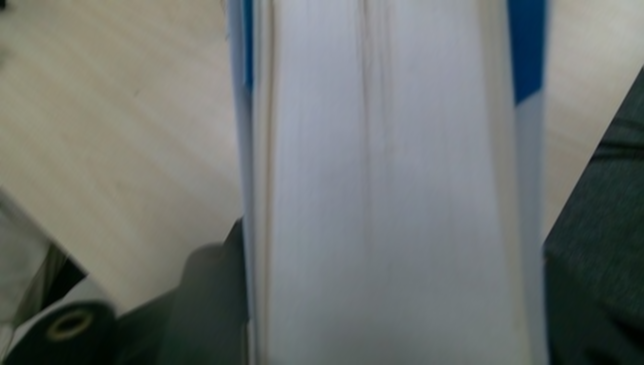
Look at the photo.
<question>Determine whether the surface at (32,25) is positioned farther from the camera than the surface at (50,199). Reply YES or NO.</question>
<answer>YES.</answer>
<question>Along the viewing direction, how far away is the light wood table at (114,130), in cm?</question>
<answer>32.9 cm.</answer>
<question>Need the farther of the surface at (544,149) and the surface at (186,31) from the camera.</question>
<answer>The surface at (186,31).</answer>
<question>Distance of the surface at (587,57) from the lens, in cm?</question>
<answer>33.2 cm.</answer>
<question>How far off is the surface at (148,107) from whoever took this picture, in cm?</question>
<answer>33.5 cm.</answer>
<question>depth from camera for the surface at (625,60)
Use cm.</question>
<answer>33.0 cm.</answer>
